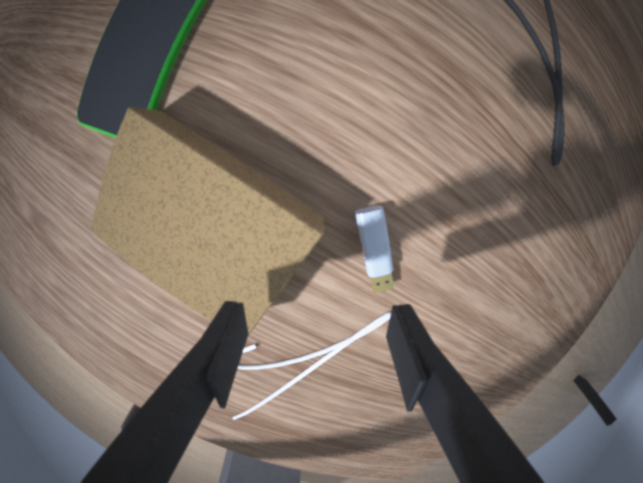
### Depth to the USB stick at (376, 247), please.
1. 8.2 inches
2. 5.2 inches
2. 5.2 inches

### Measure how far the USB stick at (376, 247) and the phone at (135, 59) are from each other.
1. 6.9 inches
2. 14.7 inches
1. 6.9 inches

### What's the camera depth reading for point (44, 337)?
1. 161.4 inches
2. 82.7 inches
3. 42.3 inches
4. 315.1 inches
3. 42.3 inches

